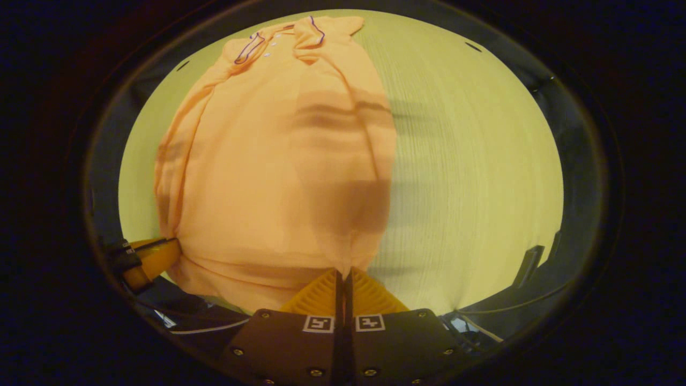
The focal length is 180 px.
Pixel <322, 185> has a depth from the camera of twelve centimetres.
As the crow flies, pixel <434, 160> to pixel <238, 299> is twenty-four centimetres.
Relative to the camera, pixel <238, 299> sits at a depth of twelve centimetres.
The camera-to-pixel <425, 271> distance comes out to twelve centimetres.
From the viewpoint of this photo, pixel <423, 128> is thirteen centimetres away.
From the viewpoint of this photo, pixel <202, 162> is twelve centimetres away.
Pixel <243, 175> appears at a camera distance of twelve centimetres.
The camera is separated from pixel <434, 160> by thirteen centimetres.
